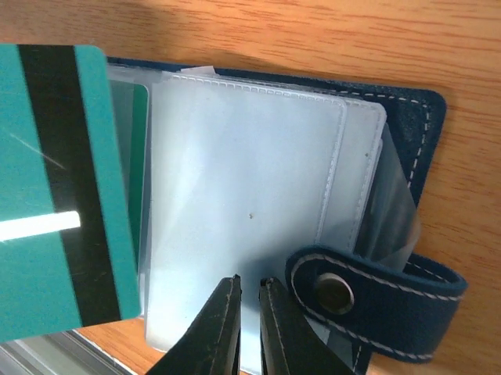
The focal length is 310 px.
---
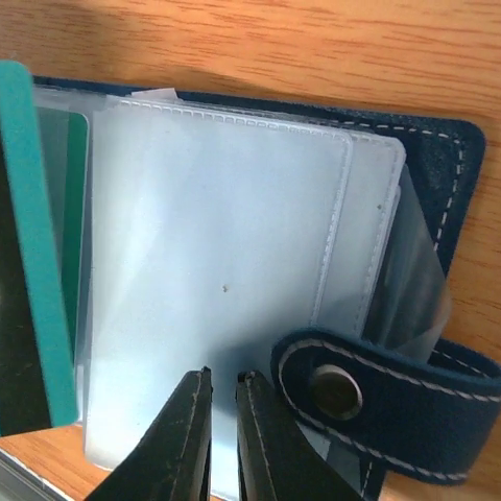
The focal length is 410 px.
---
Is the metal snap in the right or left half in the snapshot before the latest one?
right

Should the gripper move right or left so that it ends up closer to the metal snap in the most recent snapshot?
right

